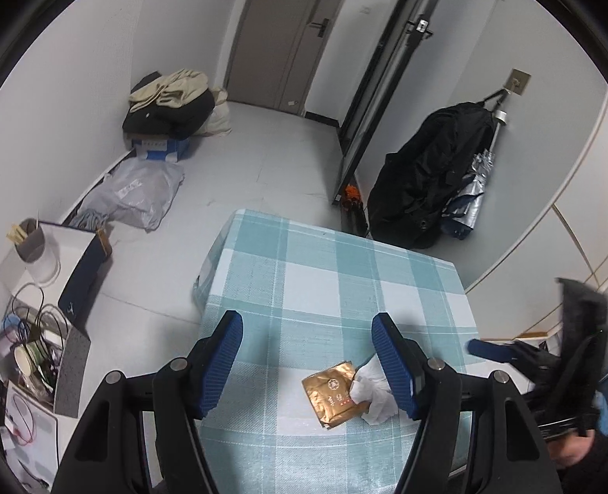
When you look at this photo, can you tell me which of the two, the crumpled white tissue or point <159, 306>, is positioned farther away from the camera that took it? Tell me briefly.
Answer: Point <159, 306>, by depth.
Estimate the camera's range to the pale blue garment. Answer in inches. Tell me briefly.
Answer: I can't find the pale blue garment in this picture.
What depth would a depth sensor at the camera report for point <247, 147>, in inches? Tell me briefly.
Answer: The depth is 55.2in.
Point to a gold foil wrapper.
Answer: <332, 393>
